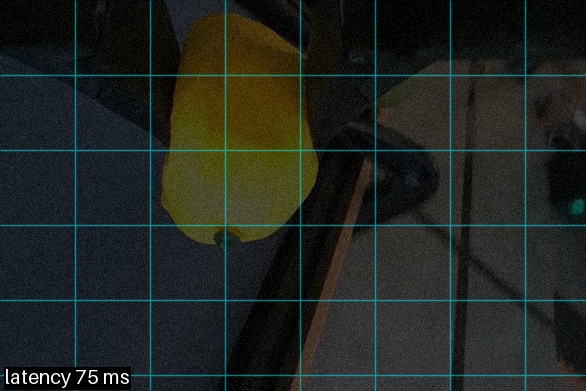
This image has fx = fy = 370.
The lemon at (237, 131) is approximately 3.3 cm in width.
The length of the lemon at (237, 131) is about 5.8 cm.
